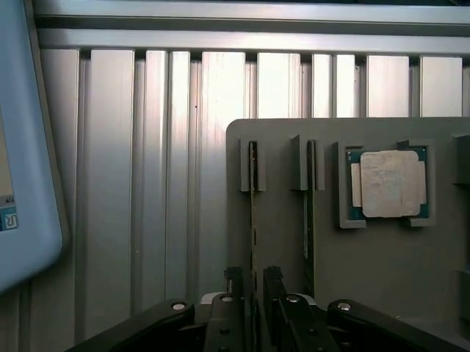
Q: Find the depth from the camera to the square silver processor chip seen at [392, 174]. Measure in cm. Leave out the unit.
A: 18.7
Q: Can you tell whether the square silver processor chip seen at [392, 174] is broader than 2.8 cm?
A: yes
